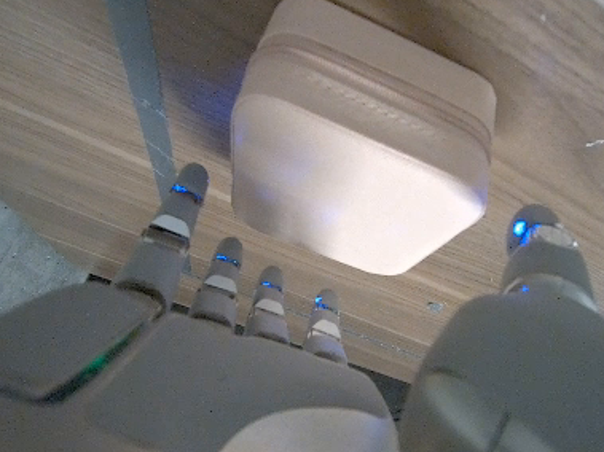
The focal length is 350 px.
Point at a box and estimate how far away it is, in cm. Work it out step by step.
Pixel: (365, 151)
Endpoints: (239, 92), (487, 200)
Apparent size = √((487 − 239)² + (200 − 92)²) = 270 px
Real size ≈ 8.9 cm
Distance from the camera = focal length × real size ÷ apparent size = 350 × 8.9 ÷ 270 = 11.5 cm
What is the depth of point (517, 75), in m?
0.129
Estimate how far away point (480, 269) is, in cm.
24.8
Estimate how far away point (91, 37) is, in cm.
16.8
